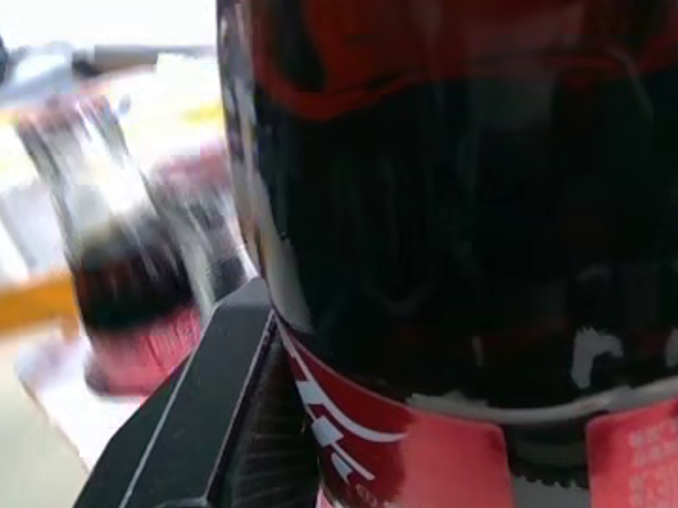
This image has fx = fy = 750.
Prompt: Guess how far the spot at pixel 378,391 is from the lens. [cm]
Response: 5.7 centimeters.

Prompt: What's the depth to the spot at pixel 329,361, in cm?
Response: 6.0 centimeters.

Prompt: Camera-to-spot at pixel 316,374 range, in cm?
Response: 6.2 centimeters.

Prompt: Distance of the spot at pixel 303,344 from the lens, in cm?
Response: 6.2 centimeters.

